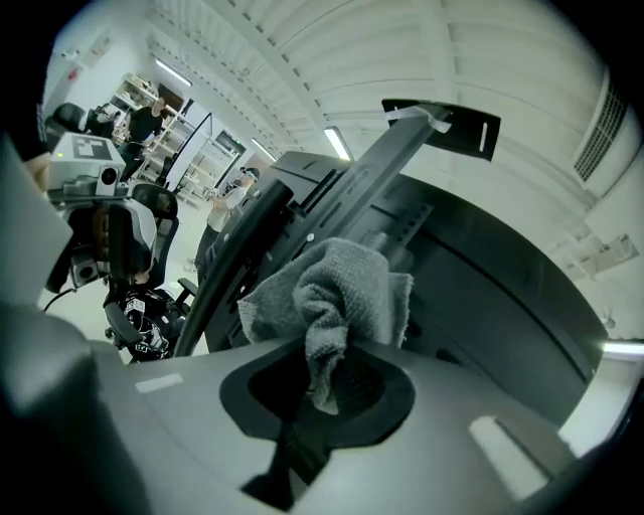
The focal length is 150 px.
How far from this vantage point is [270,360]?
0.066 metres

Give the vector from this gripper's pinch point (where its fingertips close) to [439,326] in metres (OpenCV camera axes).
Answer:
(0.159, 0.037, 0.055)

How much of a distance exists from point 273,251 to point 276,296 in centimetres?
14.8

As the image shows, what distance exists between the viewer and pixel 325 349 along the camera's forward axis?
79mm

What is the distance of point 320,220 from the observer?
20.4 centimetres

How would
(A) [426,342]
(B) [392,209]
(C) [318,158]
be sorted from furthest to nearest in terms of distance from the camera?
1. (C) [318,158]
2. (B) [392,209]
3. (A) [426,342]

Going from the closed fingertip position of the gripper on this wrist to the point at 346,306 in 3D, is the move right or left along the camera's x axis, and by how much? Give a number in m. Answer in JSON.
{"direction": "right", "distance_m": 0.021}

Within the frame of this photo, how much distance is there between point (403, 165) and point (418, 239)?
0.386 feet

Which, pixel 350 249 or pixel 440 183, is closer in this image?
pixel 350 249

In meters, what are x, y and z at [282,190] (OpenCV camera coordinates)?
(-0.067, -0.111, 0.232)

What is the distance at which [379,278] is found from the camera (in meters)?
0.087

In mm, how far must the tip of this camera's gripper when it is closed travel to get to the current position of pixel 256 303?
48

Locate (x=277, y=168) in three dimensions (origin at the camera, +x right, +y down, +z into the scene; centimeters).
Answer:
(-19.1, -37.4, 56.5)

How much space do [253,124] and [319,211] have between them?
513.1 centimetres

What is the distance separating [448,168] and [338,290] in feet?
5.995

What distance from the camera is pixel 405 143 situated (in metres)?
0.174

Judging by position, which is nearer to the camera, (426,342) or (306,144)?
(426,342)

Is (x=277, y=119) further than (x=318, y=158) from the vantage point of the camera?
Yes

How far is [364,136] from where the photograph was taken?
64.86 inches

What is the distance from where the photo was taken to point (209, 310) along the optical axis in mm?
260

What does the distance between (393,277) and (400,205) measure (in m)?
0.223

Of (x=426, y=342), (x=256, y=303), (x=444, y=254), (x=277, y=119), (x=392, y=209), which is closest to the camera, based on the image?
(x=256, y=303)

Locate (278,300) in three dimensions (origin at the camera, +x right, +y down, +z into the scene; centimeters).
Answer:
(-3.3, 3.1, 10.6)

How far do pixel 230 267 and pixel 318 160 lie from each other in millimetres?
431

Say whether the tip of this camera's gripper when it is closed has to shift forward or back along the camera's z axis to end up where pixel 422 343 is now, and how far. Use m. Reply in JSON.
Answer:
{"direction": "forward", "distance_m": 0.057}

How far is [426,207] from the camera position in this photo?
0.197 metres

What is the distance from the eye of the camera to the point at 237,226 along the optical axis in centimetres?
23.5
